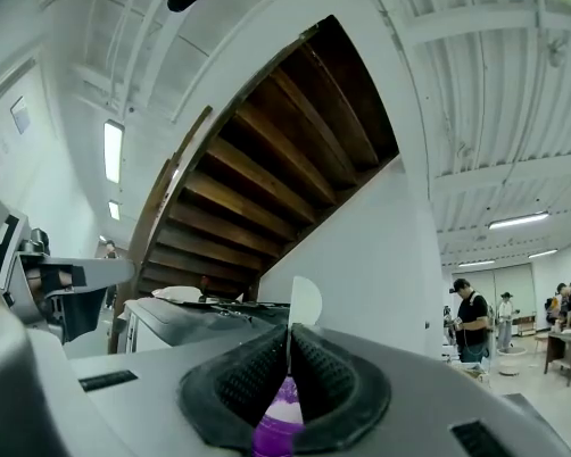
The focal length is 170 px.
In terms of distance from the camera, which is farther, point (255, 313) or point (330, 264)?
point (330, 264)

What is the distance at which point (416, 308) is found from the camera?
96.9cm

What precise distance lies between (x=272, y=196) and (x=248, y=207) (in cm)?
21.8

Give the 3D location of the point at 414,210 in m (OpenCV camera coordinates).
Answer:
(1.081, -0.163, 1.237)

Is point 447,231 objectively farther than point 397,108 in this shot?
Yes

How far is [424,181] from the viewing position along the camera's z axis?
4.787 feet

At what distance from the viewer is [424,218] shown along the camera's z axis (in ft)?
5.331

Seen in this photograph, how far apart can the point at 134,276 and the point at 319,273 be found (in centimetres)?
168.8

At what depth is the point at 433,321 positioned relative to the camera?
4.464 feet

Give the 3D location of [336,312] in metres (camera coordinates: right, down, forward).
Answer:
(0.437, 0.720, 1.346)

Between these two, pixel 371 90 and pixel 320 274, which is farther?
pixel 320 274

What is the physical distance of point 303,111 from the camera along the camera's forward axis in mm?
963

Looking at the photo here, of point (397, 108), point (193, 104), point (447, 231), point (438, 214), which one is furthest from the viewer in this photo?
point (447, 231)

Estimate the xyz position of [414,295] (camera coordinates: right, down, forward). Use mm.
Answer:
(946, 476, 1018)

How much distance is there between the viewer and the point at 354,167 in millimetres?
1546

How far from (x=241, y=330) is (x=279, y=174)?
1.111m

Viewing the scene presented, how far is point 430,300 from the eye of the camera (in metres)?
1.456

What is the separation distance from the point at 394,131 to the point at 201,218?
1625mm

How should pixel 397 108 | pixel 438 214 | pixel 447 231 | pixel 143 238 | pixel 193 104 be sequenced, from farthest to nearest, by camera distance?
pixel 447 231
pixel 438 214
pixel 143 238
pixel 193 104
pixel 397 108

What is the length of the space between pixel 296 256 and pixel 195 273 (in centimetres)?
109.0

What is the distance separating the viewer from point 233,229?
1.498 meters

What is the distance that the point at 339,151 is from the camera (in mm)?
1290

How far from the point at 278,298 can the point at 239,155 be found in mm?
1487
